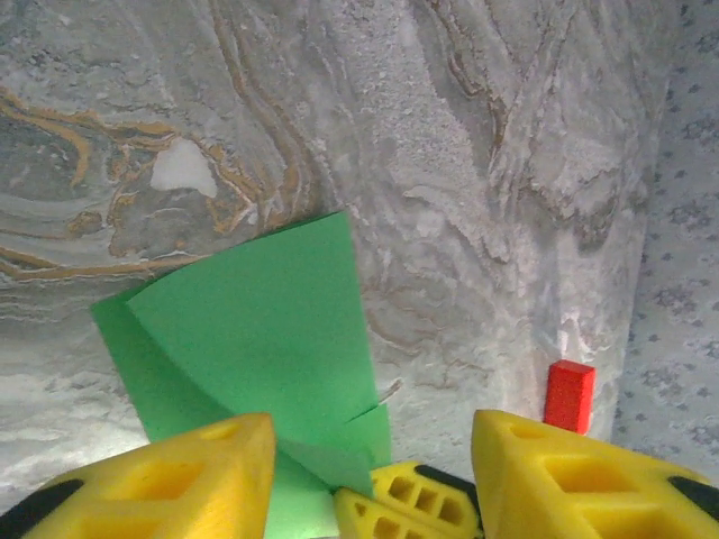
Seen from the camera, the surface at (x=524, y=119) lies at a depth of 29.4 centimetres.
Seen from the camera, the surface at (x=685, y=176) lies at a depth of 59.1 centimetres.
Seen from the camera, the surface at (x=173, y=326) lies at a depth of 14.5 centimetres.
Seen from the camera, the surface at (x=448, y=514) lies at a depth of 19.6 centimetres.
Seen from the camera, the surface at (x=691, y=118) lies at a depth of 58.7 centimetres.
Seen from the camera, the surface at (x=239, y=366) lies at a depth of 16.5 centimetres.
